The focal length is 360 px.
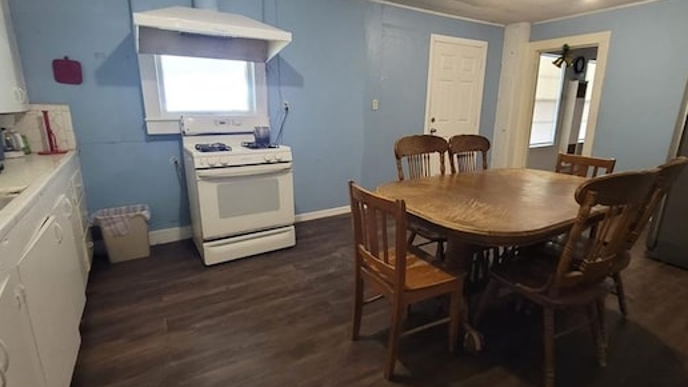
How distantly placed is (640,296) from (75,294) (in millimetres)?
3393

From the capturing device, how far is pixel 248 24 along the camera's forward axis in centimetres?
264

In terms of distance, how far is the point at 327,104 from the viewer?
371 cm

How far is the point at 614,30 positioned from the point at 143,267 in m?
5.11

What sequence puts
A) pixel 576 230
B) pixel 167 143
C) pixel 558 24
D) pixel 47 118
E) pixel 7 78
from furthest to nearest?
pixel 558 24 → pixel 167 143 → pixel 47 118 → pixel 7 78 → pixel 576 230

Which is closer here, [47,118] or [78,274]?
[78,274]

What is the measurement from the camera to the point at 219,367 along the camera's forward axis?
1.77 meters

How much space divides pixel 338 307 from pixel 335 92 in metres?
2.30

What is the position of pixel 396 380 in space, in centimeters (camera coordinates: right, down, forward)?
(25, 87, 166)

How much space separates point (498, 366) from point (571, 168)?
178 cm

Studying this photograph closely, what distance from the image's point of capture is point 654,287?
242cm

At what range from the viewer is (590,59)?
540cm

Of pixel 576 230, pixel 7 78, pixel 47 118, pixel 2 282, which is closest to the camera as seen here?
pixel 2 282

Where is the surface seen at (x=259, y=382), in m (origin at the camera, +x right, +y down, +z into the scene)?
(-0.39, 0.87, 1.68)

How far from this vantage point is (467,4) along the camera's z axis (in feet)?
12.5

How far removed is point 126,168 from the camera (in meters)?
2.99

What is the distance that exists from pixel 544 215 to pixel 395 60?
2.94 metres

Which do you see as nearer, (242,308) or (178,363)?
(178,363)

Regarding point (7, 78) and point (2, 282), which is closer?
point (2, 282)

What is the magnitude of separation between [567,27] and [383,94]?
241 cm

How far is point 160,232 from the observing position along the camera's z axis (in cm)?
321

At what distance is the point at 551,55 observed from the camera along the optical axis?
16.8 ft

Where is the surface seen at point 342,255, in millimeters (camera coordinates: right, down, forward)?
(-8, 517, 2995)
